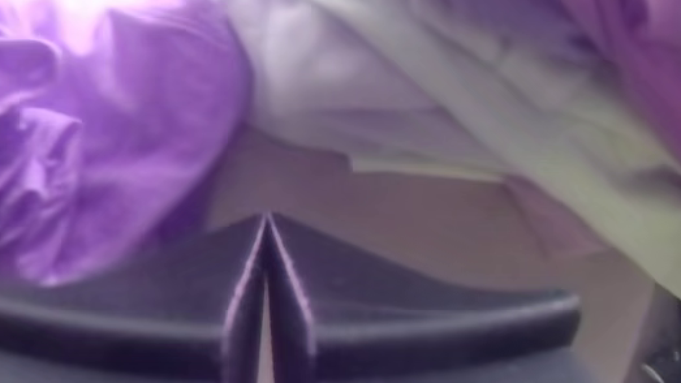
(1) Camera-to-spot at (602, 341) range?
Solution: 21.5 centimetres
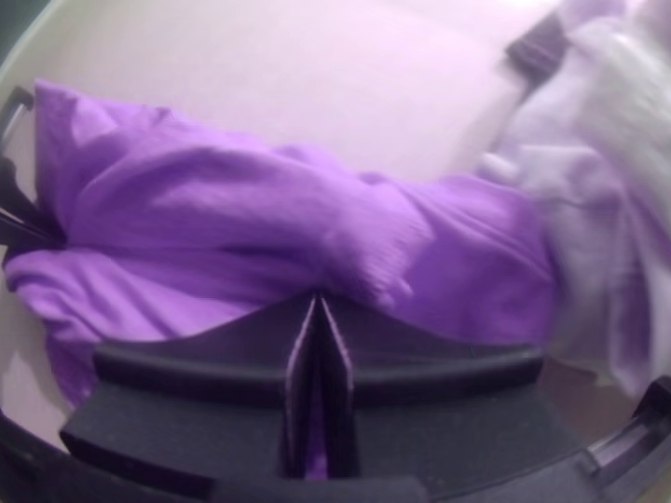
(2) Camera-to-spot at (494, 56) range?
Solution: 15.8 centimetres
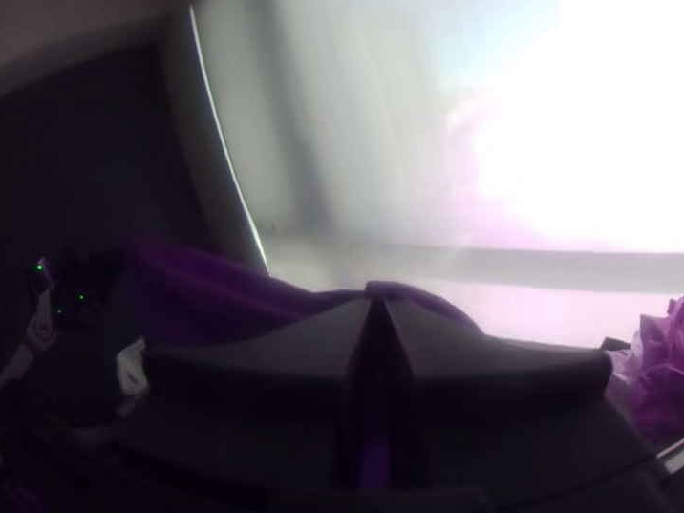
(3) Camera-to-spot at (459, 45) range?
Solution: 48.7 centimetres
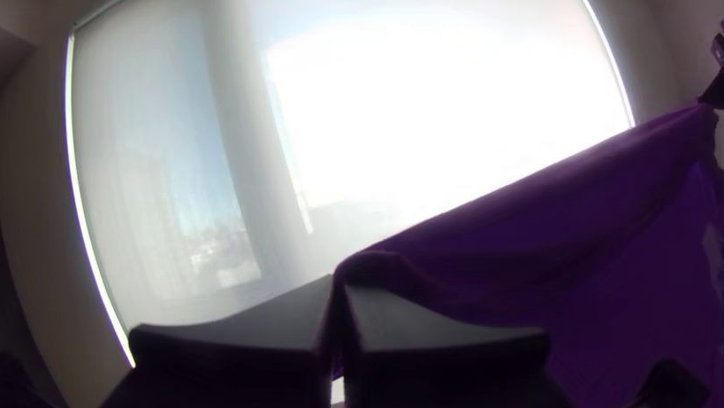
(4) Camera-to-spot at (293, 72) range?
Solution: 66.8 centimetres
